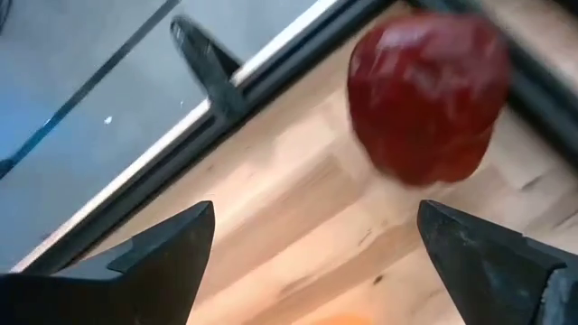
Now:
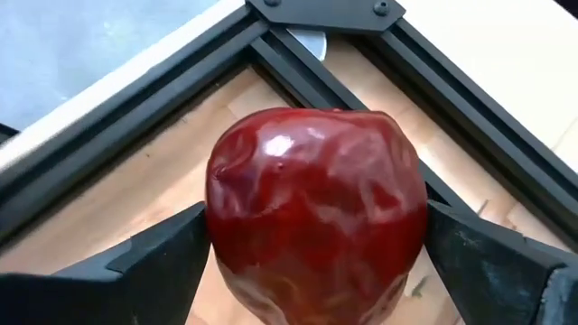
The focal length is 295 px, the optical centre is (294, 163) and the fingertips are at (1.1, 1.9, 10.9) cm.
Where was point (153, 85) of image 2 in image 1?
[331, 17]
